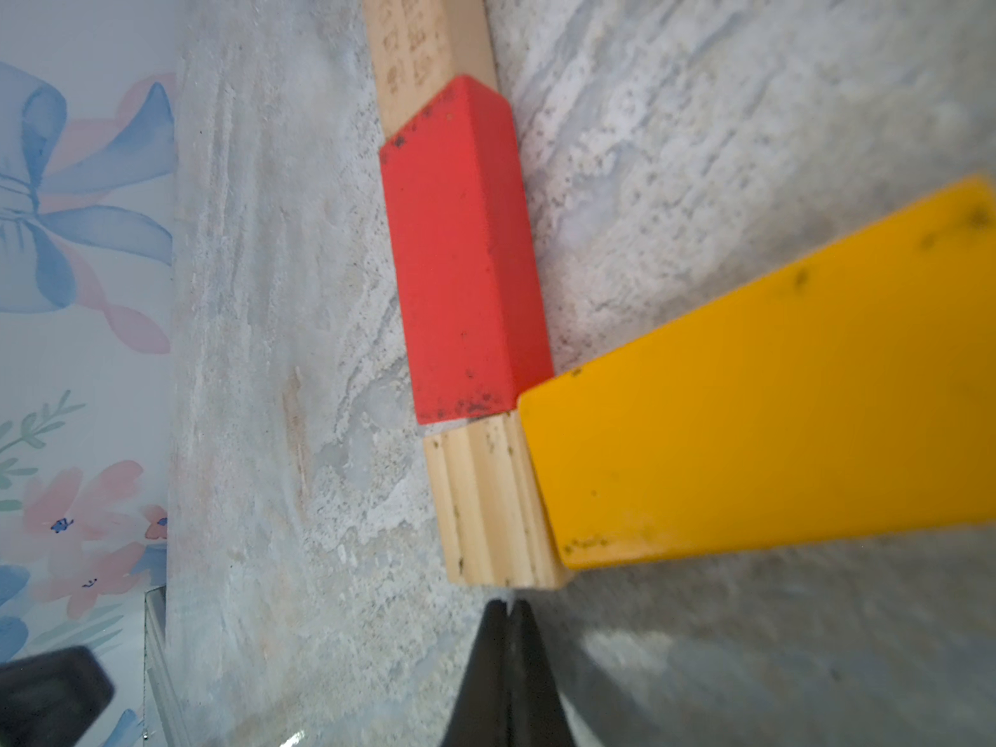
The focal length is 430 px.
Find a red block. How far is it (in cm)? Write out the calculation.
Position in the image: (453, 176)
Endpoints: (440, 92), (487, 414)
Span in the image = √((487 - 440)² + (414 - 92)²) = 325 px
Real span ≈ 6.0 cm
Distance = focal length × real span / span in the image = 430 × 6.0 / 325 = 7.9 cm
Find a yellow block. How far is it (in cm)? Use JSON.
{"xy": [880, 392], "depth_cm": 4.4}
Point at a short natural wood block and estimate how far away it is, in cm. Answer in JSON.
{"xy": [499, 549], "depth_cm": 8.1}
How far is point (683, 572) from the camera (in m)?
0.073
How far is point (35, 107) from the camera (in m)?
0.261
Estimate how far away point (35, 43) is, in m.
0.253
